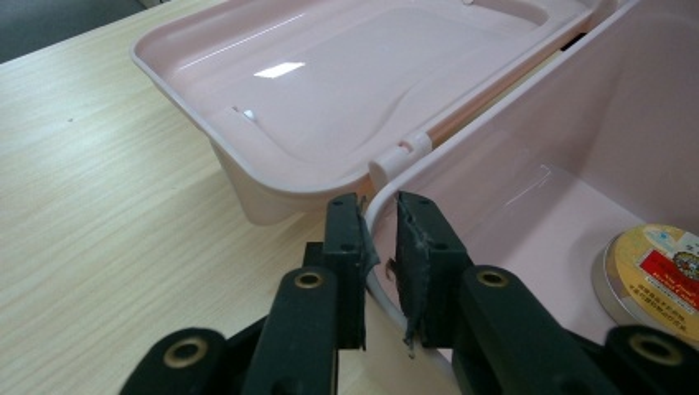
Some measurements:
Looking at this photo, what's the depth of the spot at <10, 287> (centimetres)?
21.1 cm

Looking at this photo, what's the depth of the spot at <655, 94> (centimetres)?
19.9 cm

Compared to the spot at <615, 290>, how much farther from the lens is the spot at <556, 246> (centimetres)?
3.3 cm

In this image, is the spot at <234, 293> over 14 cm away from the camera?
Yes

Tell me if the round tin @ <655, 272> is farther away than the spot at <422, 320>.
Yes

